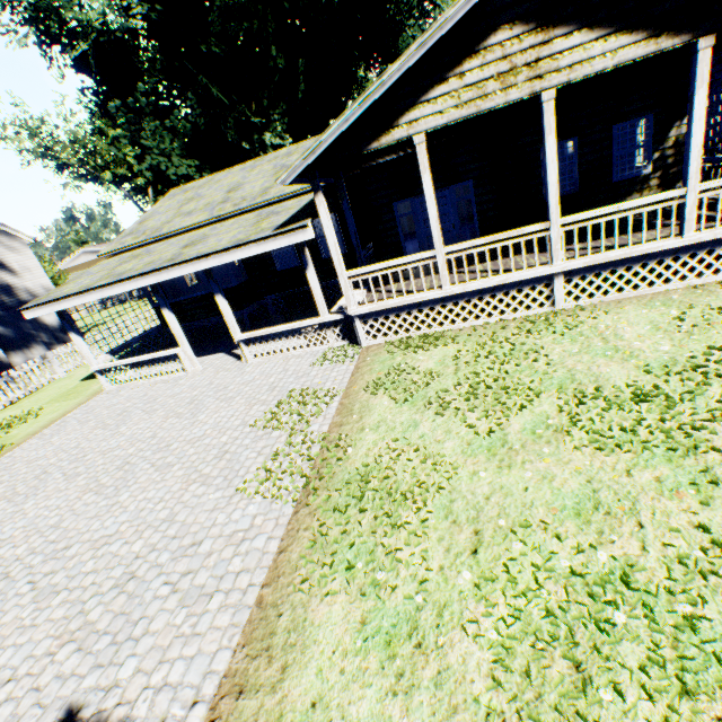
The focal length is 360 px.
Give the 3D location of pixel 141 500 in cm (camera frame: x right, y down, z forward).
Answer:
(-387, 246, 637)

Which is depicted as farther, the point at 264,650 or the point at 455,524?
the point at 455,524

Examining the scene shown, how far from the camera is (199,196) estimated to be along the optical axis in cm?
1605

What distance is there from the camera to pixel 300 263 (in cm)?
1448

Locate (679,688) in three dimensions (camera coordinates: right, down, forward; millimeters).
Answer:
(2224, 2287, 2520)

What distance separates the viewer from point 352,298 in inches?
376

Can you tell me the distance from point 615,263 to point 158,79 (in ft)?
128

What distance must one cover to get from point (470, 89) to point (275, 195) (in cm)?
727

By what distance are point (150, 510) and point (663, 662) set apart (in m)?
6.67

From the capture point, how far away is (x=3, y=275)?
20953mm

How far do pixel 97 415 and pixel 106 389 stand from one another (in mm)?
2556

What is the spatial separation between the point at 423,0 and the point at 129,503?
4262cm

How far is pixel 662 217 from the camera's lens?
32.4 ft

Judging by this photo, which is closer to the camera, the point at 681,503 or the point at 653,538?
the point at 653,538

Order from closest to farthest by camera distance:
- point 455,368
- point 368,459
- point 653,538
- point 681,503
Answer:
1. point 653,538
2. point 681,503
3. point 368,459
4. point 455,368

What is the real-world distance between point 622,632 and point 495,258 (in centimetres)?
965

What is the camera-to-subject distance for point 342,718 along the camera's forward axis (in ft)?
9.53

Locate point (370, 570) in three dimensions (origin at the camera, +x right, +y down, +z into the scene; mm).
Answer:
(106, 2311, 3986)

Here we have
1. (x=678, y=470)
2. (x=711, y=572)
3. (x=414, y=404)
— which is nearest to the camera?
(x=711, y=572)

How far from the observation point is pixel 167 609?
4.24 meters

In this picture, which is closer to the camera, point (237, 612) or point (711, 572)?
point (711, 572)

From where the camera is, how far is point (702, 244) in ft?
25.1

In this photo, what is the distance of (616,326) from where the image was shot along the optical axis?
7.29 metres
